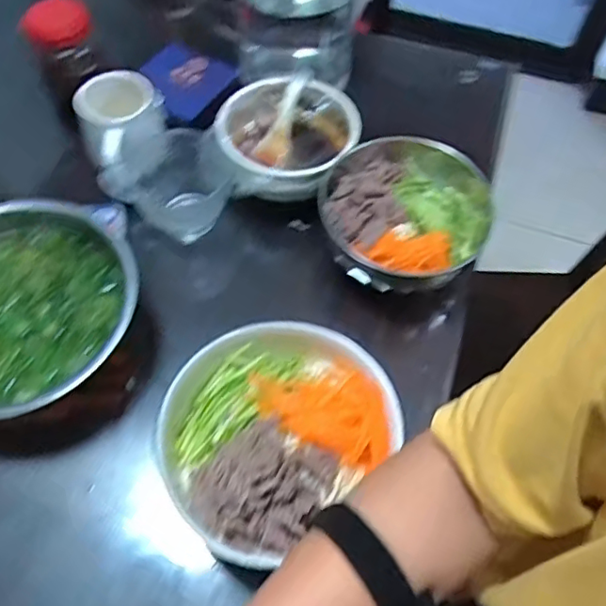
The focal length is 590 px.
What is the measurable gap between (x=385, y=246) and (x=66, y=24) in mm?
466

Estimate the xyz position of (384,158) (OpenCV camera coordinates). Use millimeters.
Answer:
(94, -167, 688)

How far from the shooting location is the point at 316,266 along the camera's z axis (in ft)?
2.60

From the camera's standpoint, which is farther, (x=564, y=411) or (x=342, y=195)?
(x=342, y=195)

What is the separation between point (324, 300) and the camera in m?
0.82

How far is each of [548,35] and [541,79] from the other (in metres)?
0.31

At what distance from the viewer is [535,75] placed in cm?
203.8

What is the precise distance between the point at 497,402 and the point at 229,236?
51.1cm

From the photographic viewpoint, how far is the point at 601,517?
10.93 inches

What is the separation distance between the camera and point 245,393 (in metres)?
0.49

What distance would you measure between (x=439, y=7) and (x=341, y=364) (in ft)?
7.38

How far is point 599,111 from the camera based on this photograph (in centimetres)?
202.7

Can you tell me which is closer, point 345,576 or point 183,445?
point 345,576

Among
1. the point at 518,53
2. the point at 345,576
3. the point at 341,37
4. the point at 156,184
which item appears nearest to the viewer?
the point at 345,576

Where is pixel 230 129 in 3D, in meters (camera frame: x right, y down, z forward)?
(-0.084, -0.199, 0.682)

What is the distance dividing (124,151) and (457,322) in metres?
0.41

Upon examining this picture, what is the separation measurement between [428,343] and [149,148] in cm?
37.8

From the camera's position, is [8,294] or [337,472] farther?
[8,294]

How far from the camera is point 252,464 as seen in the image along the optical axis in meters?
0.44

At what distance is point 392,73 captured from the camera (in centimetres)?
104.6

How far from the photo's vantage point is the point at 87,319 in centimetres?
56.0

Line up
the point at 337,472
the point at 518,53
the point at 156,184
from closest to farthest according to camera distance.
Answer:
1. the point at 337,472
2. the point at 156,184
3. the point at 518,53

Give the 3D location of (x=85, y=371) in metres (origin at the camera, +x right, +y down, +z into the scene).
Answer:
(-0.195, 0.061, 0.530)
